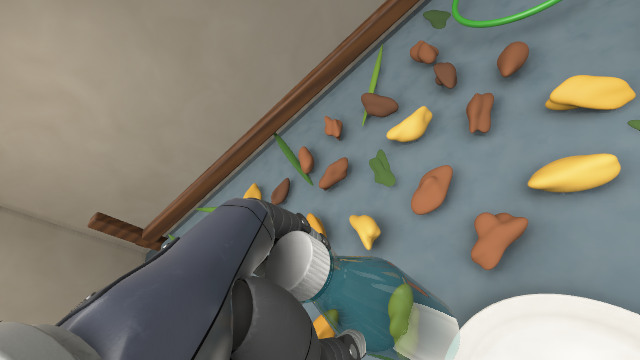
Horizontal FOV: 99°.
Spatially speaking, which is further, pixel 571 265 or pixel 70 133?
pixel 70 133

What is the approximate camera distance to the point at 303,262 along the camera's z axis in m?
0.136

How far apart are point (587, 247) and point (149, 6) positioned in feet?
7.777

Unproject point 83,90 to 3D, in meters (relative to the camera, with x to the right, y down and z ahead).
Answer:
(-1.685, -0.638, 1.949)

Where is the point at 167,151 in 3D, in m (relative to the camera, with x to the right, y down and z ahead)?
(-1.341, -0.251, 2.406)

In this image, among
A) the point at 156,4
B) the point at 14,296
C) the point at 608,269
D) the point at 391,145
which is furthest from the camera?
the point at 14,296

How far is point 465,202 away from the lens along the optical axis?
18.75 inches

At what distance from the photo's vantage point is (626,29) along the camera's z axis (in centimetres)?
46.2

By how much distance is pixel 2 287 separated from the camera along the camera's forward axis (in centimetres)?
195.9

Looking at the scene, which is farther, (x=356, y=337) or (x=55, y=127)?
(x=55, y=127)

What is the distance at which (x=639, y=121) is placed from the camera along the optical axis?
385mm

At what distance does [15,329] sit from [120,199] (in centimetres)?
308.3

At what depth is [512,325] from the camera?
341 mm

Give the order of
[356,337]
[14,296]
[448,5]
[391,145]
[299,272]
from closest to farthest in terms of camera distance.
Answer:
[299,272], [356,337], [391,145], [448,5], [14,296]

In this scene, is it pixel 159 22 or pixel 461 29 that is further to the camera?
pixel 159 22

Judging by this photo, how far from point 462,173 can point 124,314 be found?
541 millimetres

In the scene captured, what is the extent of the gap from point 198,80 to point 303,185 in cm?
181.7

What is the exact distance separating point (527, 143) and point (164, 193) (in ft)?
9.442

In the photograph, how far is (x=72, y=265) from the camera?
2398mm

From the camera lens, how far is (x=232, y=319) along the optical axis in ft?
0.270

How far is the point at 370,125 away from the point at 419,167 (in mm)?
210

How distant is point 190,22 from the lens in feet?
6.215

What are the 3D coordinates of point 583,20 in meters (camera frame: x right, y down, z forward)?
(0.497, -0.301, 0.516)
